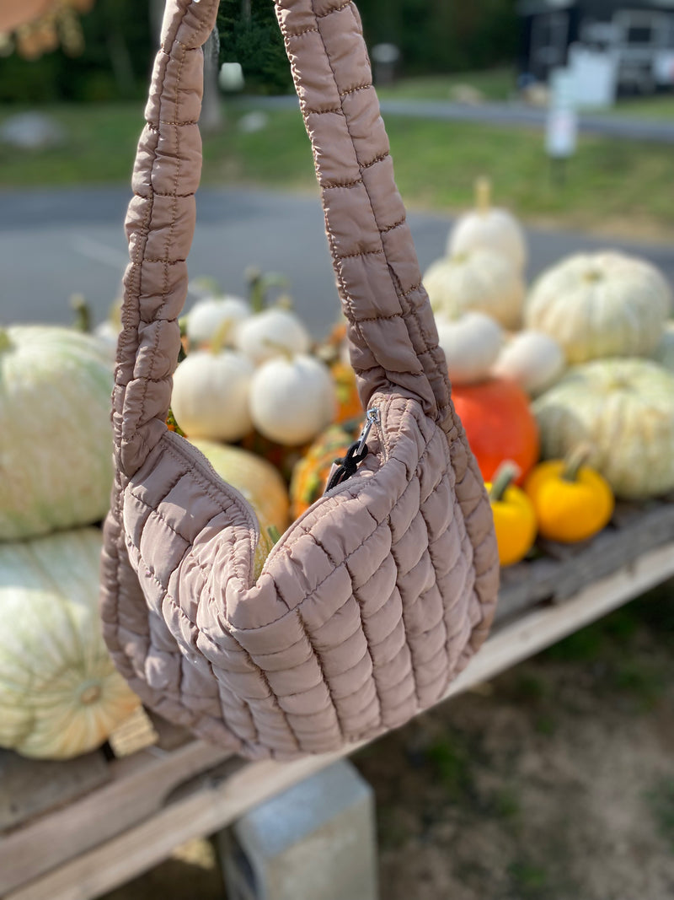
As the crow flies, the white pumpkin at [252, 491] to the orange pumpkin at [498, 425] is 33.6 cm.
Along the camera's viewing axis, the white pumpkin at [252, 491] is 118.9 cm out.
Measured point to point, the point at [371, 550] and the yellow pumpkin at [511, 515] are 48.7 cm apart.
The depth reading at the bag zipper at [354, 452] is 80.0 cm.
